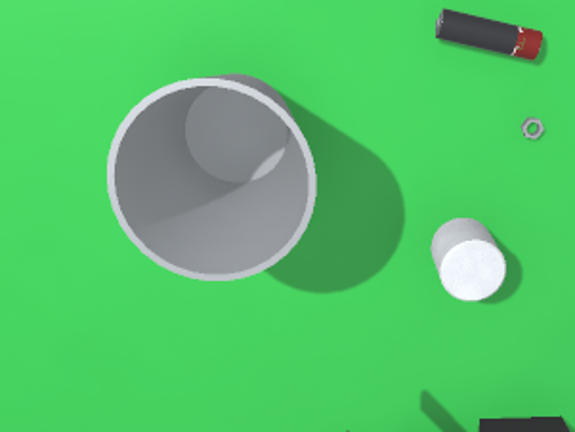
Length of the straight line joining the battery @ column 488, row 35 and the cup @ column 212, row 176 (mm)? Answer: 155 mm
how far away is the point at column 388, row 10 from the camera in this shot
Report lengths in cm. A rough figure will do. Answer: 40 cm
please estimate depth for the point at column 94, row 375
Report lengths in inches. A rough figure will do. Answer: 18 in
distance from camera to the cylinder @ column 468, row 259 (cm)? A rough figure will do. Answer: 39 cm
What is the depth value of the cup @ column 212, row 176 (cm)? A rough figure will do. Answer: 42 cm
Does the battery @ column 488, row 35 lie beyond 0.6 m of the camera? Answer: no
